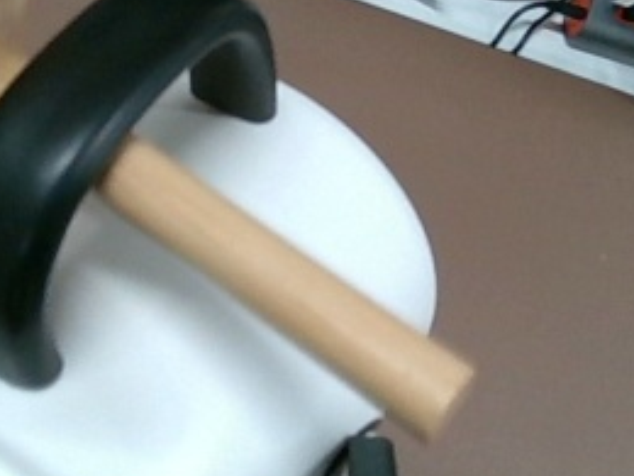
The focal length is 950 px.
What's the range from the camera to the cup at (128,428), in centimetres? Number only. 13.0
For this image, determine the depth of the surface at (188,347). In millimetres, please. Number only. 137
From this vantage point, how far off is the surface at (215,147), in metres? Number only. 0.148
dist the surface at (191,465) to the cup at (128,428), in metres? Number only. 0.010
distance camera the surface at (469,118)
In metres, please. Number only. 0.536
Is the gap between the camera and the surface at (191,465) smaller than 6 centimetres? No.
